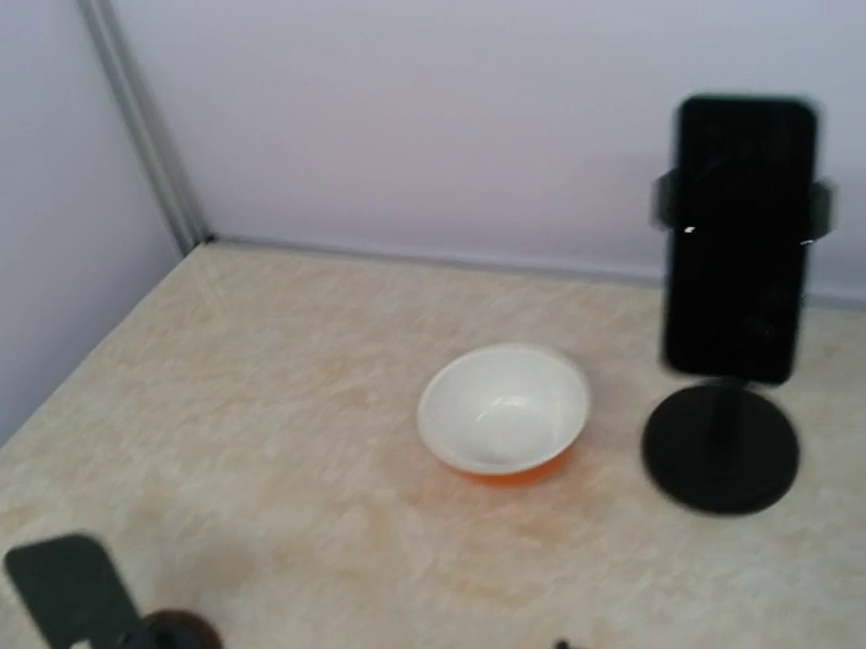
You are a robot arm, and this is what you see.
(1) Quick one: is the dark phone at pixel (738, 250) under 2.9 cm wide? Return JSON.
Solution: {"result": false}
